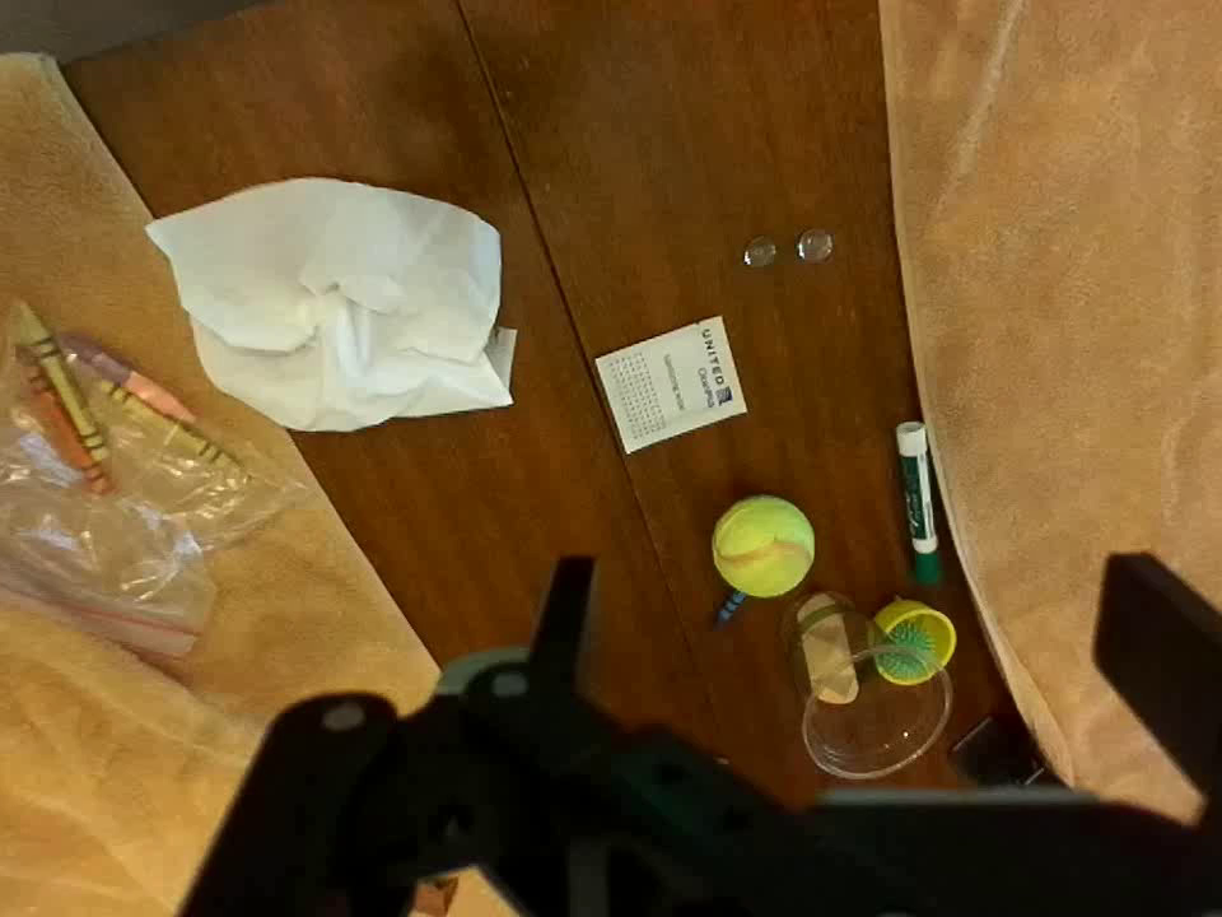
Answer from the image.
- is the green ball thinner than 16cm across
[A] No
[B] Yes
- B
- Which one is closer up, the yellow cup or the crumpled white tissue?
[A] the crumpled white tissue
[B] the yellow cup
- A
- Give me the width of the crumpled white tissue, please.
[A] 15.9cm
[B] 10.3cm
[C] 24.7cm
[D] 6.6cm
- A
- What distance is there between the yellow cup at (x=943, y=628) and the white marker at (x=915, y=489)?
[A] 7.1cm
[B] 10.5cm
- B
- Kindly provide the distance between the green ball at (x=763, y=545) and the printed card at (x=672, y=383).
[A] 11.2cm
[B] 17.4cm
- A
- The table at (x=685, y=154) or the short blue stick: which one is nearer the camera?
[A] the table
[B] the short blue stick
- A
